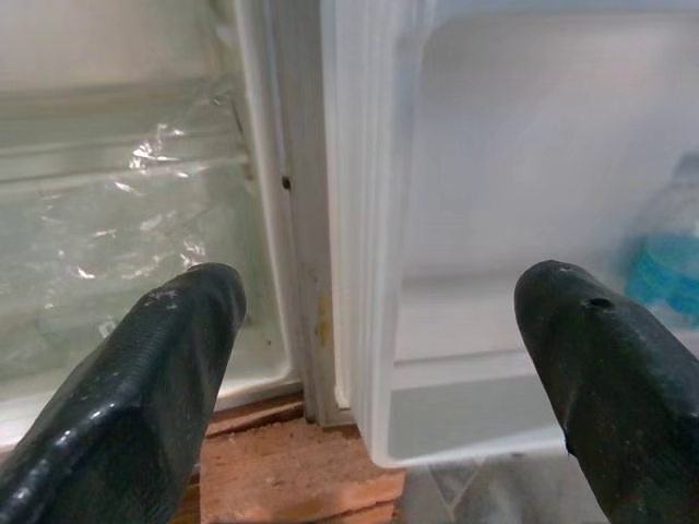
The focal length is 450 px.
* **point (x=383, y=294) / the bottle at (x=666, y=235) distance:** 10 in.
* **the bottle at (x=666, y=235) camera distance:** 14 in.
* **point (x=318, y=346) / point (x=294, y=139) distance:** 7 in.
